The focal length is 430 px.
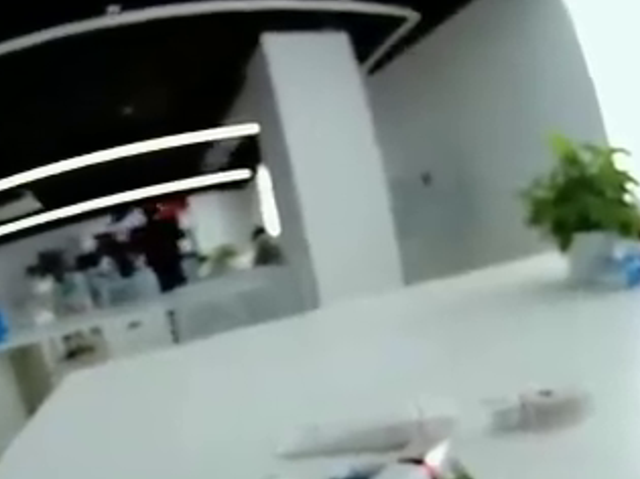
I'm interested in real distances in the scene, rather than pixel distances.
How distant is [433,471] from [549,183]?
0.95m

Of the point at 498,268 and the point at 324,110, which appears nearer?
the point at 498,268

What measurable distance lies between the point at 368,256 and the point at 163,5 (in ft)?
7.18

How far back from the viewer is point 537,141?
94.24 inches

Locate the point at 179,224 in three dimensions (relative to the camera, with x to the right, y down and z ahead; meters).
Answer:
(-1.592, -0.202, 4.776)

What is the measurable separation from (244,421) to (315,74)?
282.3 cm

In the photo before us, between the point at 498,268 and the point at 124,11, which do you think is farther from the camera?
the point at 124,11

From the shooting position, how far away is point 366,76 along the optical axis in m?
3.85

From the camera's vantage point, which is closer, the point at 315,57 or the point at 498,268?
the point at 498,268

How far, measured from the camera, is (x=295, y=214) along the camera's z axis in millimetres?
3025

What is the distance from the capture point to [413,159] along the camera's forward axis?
3.52 meters

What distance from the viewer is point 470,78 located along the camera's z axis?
2.77 m

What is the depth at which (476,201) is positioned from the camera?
2970 mm

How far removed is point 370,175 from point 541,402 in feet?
9.15

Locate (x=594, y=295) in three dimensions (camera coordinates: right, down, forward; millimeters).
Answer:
(627, 93, 831)

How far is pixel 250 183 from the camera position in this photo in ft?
16.56

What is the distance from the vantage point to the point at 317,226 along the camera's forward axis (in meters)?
2.95
